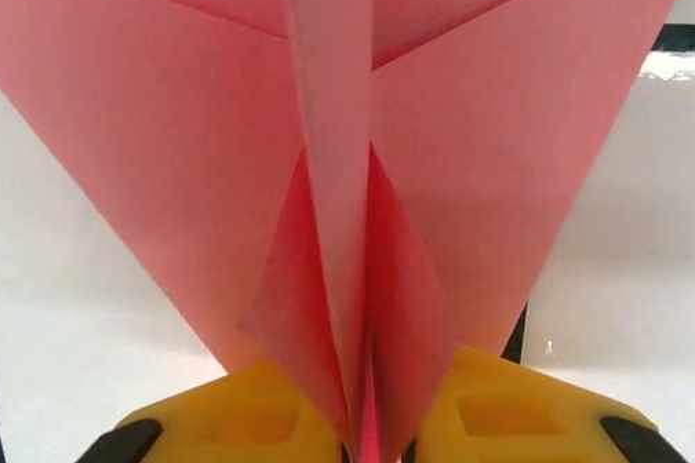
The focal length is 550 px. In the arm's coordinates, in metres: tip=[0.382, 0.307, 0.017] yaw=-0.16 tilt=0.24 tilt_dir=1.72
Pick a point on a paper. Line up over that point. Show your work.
Paper: at (327, 58)
Spot straight below the gripper: (378, 350)
Error right in the picture ≈ -0.006 m
Error up in the picture ≈ 0.052 m
Picture right, in the arm's axes = (cos(yaw), sin(yaw)) = (cos(-0.16), sin(-0.16)) = (0.987, -0.159)
Picture up, in the arm's axes = (-sin(yaw), cos(yaw)) = (0.159, 0.987)
Move = error right · picture right + error up · picture up = -0.006 · (0.987, -0.159) + 0.052 · (0.159, 0.987) = (0.002, 0.052) m
Target = tip + move = (0.382, 0.307) + (0.002, 0.052) = (0.384, 0.359) m
Length of the move = √(0.002² + 0.052²) = 0.052 m
Lined up to begin with (within 0.02 m)? 0.052 ≥ 0.02, so no
